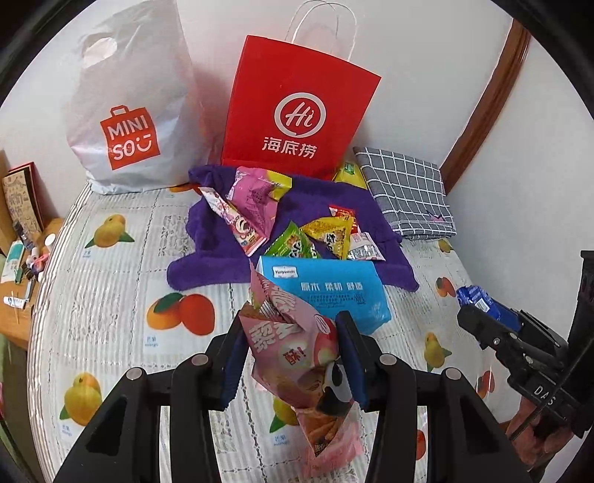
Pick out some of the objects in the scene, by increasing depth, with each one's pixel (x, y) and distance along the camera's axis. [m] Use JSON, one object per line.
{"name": "blue tissue pack", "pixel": [332, 287], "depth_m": 0.247}
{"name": "purple towel", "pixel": [217, 258], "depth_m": 0.258}
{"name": "green snack packet", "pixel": [293, 242], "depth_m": 0.284}
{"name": "red paper bag", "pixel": [294, 109], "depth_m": 0.304}
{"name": "yellow snack packet", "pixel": [283, 183], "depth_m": 0.310}
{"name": "yellow snack packet", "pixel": [335, 232], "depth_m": 0.331}
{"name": "yellow snack packet", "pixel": [349, 173], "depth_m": 0.462}
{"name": "gray checkered cloth", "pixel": [409, 191], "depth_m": 0.514}

